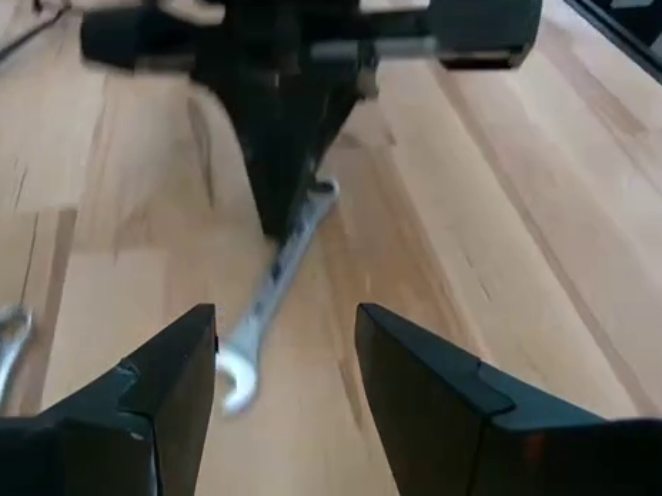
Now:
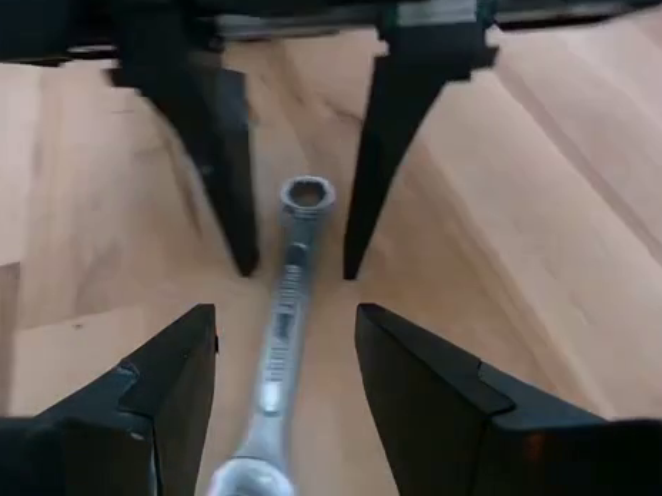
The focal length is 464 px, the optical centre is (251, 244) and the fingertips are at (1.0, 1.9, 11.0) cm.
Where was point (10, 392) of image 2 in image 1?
[60, 300]
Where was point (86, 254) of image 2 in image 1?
[127, 206]
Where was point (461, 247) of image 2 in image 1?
[407, 236]
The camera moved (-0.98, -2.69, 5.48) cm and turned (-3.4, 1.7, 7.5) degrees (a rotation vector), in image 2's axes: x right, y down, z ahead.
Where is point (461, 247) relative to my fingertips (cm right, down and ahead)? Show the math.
Same point in image 1: (407, 236)
Lens distortion: small
With the camera's turn undone = (407, 236) rotated by (3.4, -1.7, -7.5) degrees = (388, 189)
Parallax in x = 388 − 461 = -73 px
Pixels from centre = 388 − 251 = 137 px
Depth = (focal length × move right − pixels from centre × move ahead) / parallax = (464 × (-0.98) − 137 × 5.48) / (-73) = (-454.72 − 750.76) / (-73) = -1205.48 / (-73) = 16.5 cm
Right of the camera = (x − centre x) × depth / focal length = (461 − 251) × 16.5 / 464 = 7.5 cm
Down from the camera = (y − centre y) × depth / focal length = (247 − 244) × 16.5 / 464 = 0.1 cm
From the fingertips = (right, down, depth) − fingertips = (7.5, 0.1, 16.5) − (1.0, 1.9, 11.0) = (6.5, -1.8, 5.5) cm
Would the fingertips close on that exact spot? no
